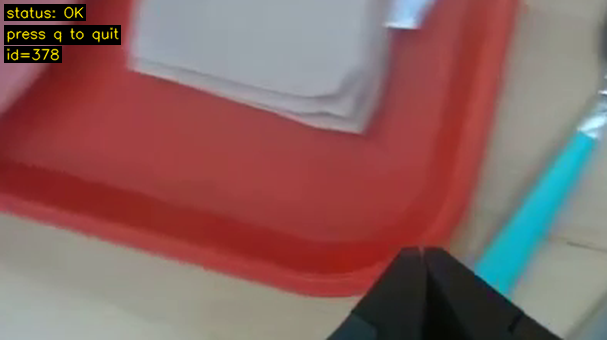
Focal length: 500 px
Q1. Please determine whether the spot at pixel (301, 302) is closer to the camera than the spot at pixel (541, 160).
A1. No.

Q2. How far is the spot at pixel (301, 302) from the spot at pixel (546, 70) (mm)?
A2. About 155 mm.

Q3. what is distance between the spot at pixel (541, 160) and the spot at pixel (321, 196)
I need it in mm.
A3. About 101 mm.

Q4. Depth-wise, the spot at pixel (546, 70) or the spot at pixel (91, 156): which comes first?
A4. The spot at pixel (546, 70).

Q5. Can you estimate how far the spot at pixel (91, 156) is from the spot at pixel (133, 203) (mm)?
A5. About 35 mm.

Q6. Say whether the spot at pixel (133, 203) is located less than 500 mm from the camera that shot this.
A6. Yes.

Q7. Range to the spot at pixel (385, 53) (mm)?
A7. About 218 mm.

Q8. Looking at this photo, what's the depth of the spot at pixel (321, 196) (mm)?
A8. About 237 mm.

